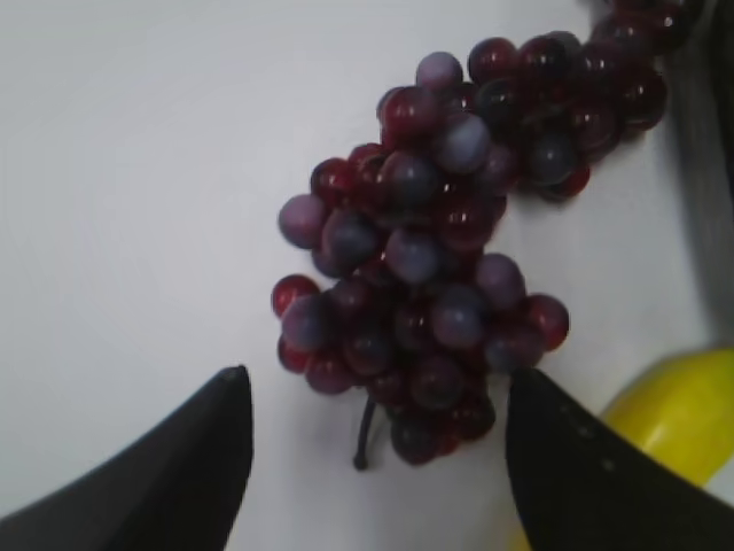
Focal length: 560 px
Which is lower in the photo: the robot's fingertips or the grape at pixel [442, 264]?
the robot's fingertips

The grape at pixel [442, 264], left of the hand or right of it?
right

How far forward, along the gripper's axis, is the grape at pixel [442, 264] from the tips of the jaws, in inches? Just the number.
2.4

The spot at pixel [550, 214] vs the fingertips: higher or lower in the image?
higher

